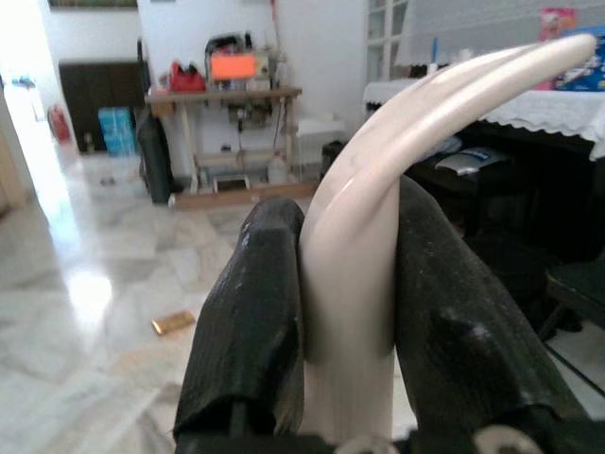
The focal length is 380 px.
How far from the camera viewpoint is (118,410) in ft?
3.32

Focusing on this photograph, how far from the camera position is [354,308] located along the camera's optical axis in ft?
0.24

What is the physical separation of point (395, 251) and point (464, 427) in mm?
48

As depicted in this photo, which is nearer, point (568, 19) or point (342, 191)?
point (342, 191)

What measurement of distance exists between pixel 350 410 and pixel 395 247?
0.128 ft

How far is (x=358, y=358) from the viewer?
0.253 feet

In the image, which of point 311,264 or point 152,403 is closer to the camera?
point 311,264

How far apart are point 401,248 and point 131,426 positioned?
113.3 centimetres

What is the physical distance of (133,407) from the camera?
1019 mm

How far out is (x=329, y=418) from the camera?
0.08m

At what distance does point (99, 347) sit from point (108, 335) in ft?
0.21

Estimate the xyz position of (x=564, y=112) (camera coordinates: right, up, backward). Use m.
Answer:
(0.729, 0.294, -1.054)

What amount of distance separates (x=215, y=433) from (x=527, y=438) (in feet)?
0.21

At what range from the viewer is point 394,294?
0.231ft

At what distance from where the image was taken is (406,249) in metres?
0.07

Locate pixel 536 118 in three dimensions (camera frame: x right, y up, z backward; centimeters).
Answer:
(70.4, 29.9, -114.0)

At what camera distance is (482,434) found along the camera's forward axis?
0.264ft

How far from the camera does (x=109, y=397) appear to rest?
41.39 inches

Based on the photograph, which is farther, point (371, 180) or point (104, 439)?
point (104, 439)

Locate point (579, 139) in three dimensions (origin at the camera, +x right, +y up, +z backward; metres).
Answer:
(0.765, 0.217, -1.049)
